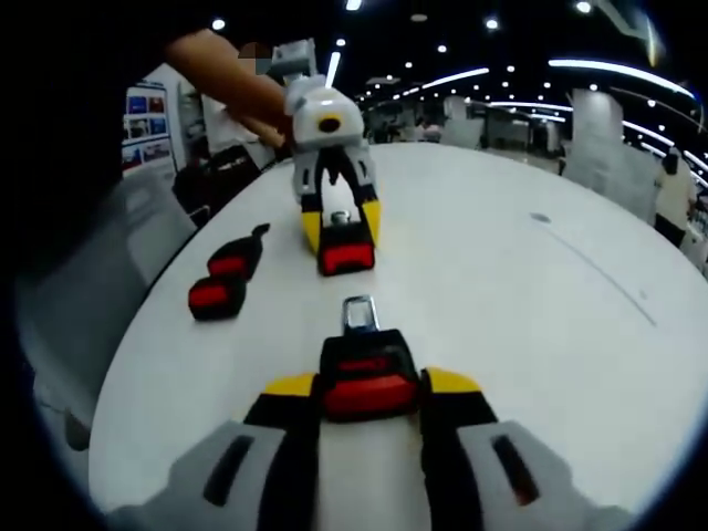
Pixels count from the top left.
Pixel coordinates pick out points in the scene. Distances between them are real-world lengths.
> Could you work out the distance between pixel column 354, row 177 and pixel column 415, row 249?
Estimated: 10.4 centimeters.
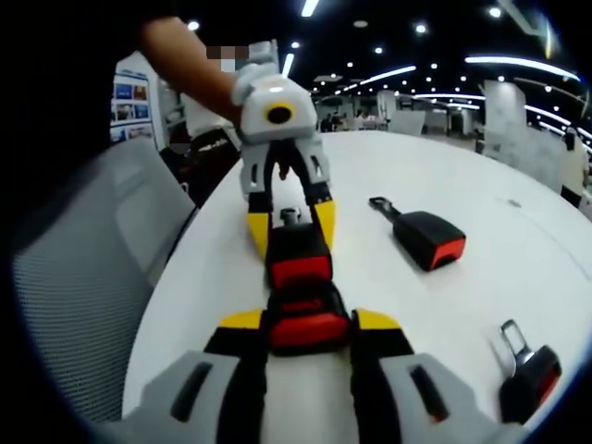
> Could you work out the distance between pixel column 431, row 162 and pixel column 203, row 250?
Estimated: 61.8 centimeters.
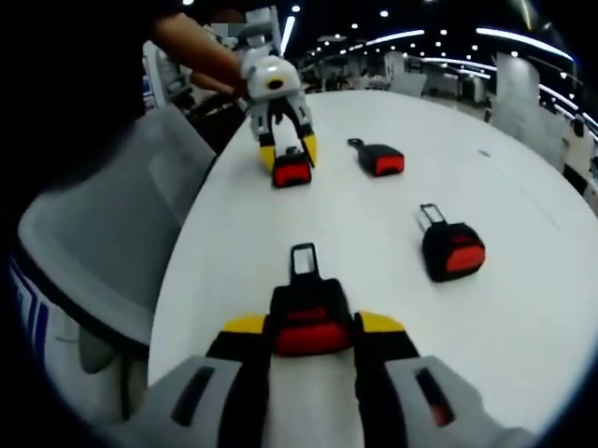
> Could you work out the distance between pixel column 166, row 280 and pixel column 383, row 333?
Estimated: 20.7 centimeters.
